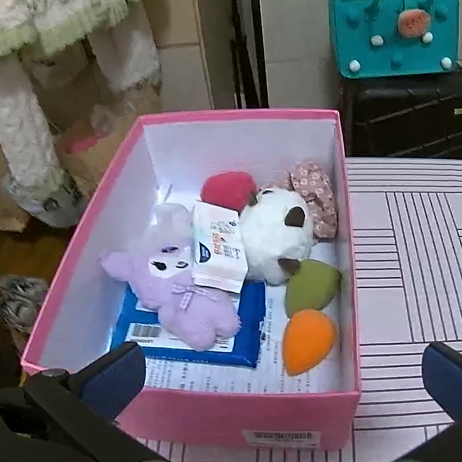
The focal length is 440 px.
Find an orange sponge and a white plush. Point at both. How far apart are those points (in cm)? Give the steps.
Orange sponge: at (311, 330), depth ≈ 32.7 cm
White plush: at (269, 241), depth ≈ 35.8 cm
Offset across the image ≈ 7.6 cm
Depth offset = 35.8 − 32.7 = 3.1 cm
Total distance = √(offset across the image² + depth offset²) = √(7.6² + 3.1²) = 8.2 cm
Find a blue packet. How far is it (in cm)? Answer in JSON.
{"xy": [136, 322], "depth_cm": 35.0}
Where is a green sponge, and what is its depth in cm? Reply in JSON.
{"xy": [314, 286], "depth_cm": 35.8}
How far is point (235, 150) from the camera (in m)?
0.441
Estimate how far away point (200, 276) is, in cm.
32.7
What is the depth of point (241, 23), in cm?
123.8
